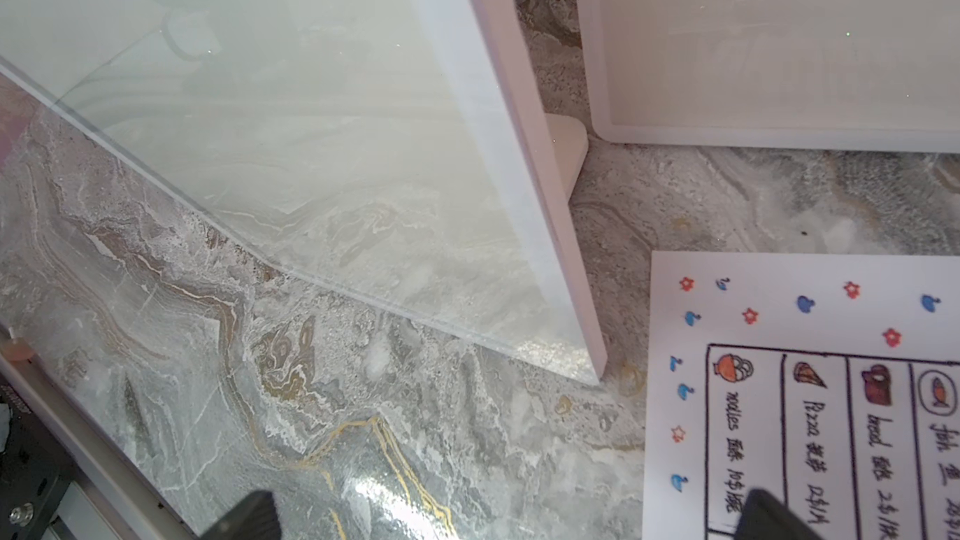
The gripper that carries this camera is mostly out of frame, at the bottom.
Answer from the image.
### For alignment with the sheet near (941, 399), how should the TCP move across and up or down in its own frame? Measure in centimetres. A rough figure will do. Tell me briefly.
Move 17 centimetres to the right and 4 centimetres down.

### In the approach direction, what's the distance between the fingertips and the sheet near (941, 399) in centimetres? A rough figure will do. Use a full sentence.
The forward offset of the sheet near (941, 399) from the gripper's fingertips along the gripper's pointing direction is 8 centimetres.

